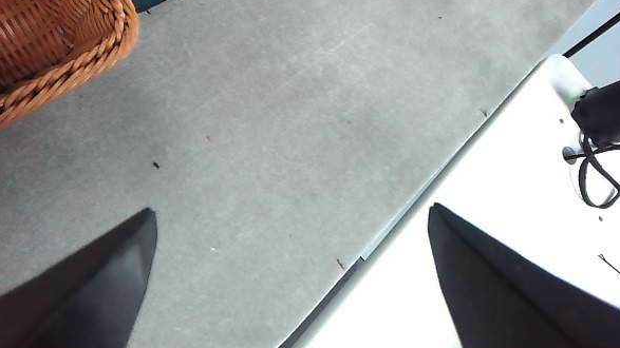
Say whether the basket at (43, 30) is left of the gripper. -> yes
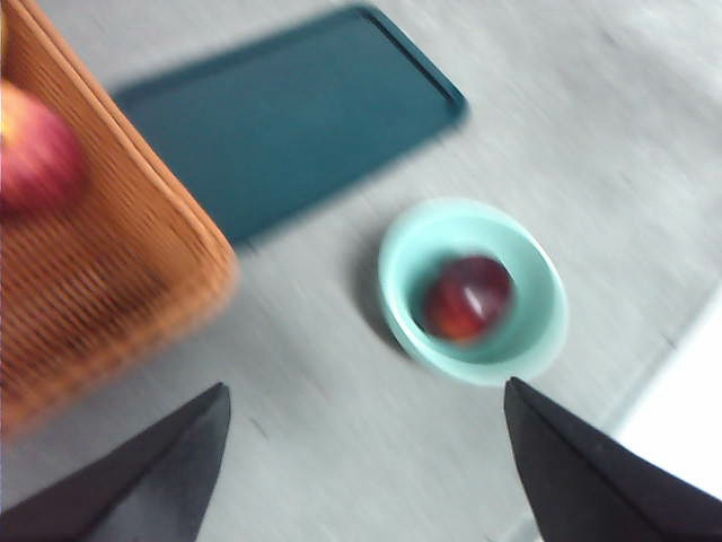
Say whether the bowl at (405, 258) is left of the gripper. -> no
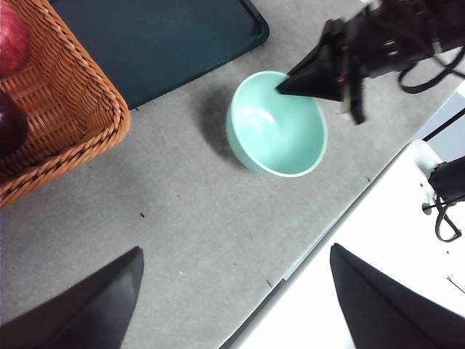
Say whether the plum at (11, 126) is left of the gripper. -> yes
